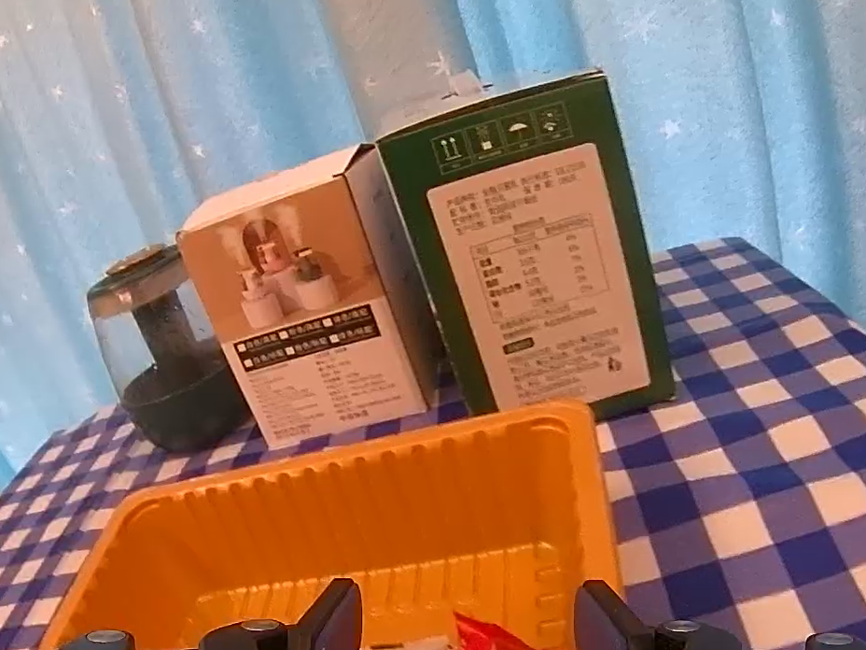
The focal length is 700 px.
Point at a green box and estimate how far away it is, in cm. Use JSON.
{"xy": [513, 188], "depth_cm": 35.6}
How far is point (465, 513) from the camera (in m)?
0.35
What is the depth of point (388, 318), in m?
0.48
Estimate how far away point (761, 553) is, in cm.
30.3
